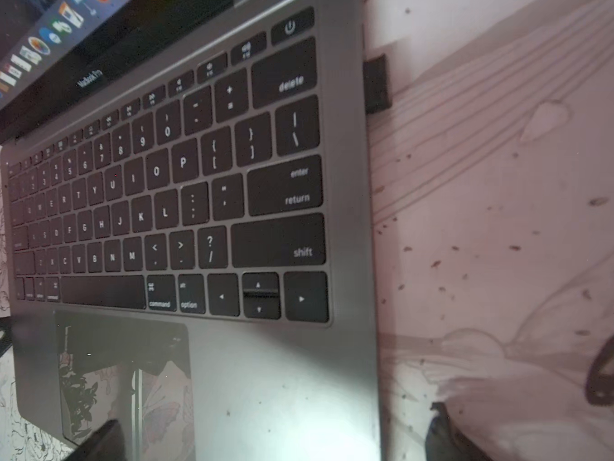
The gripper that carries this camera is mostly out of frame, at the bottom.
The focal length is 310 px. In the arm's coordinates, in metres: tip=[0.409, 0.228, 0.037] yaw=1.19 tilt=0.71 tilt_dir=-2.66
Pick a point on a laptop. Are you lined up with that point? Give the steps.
Laptop: at (270, 398)
Spot straight below the gripper: (307, 409)
Gap right in the image ~ -0.016 m
Gap up in the image ~ 0.000 m
Image right, in the arm's axes = (cos(yaw), sin(yaw)) = (cos(1.19), sin(1.19)) = (0.372, 0.928)
Image up, in the arm's axes = (-sin(yaw), cos(yaw)) = (-0.928, 0.372)
Move = gap right * image right + gap up * image up = -0.016 * (0.372, 0.928) + 0.000 * (-0.928, 0.372) = (-0.006, -0.015) m
New position = tip + move = (0.409, 0.228) + (-0.006, -0.015) = (0.403, 0.213) m
Length of the move = sqrt((-0.006)**2 + (-0.015)**2) = 0.016 m
Lined up (within 0.02 m)? 0.016 < 0.02, so yes
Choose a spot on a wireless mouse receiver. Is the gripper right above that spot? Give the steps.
Wireless mouse receiver: at (375, 84)
Spot straight below the gripper: (307, 409)
Gap right in the image ~ 0.023 m
Gap up in the image ~ 0.105 m
Image right, in the arm's axes = (cos(yaw), sin(yaw)) = (cos(1.19), sin(1.19)) = (0.372, 0.928)
Image up, in the arm's axes = (-sin(yaw), cos(yaw)) = (-0.928, 0.372)
Move = gap right * image right + gap up * image up = 0.023 * (0.372, 0.928) + 0.105 * (-0.928, 0.372) = (-0.089, 0.060) m
New position = tip + move = (0.409, 0.228) + (-0.089, 0.060) = (0.320, 0.288) m
Length of the move = sqrt((-0.089)**2 + 0.060**2) = 0.107 m
Lined up (within 0.02 m)? 0.107 >= 0.02, so no
